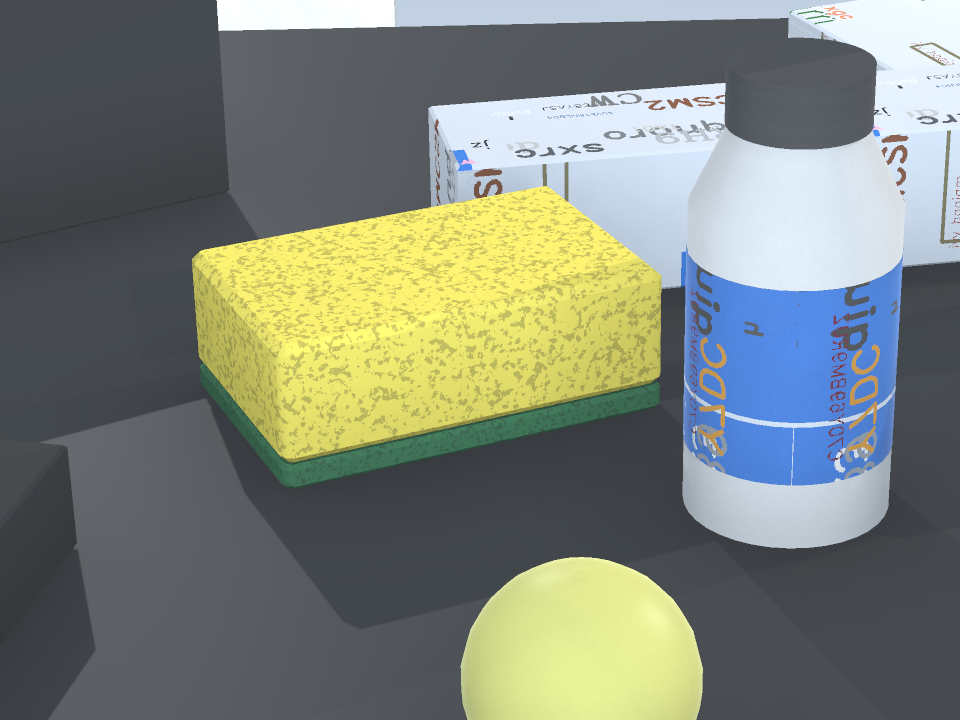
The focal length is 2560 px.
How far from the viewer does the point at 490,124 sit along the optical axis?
65.8 cm

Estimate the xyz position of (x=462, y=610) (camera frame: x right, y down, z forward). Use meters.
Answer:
(-0.004, 0.050, 0.516)

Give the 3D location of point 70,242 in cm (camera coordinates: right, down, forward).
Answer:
(-11.0, -3.2, 69.1)

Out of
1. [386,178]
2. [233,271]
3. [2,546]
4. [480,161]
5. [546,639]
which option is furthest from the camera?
[386,178]

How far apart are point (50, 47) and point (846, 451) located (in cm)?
26.0

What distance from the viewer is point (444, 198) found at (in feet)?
2.157

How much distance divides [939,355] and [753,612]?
12.9 centimetres

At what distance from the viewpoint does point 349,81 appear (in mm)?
802

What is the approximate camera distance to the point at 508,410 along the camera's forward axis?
1.895 feet

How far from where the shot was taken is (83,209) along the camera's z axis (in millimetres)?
699

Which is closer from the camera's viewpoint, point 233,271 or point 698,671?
point 698,671

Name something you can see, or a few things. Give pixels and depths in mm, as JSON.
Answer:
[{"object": "bottle", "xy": [792, 303], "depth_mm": 512}]

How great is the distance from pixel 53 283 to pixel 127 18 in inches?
2.97

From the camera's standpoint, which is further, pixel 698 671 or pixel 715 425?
pixel 715 425

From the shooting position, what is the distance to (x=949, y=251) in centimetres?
66.5

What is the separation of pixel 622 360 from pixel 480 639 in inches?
5.98

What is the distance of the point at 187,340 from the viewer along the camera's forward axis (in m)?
0.634

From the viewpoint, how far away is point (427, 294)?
57.1 centimetres
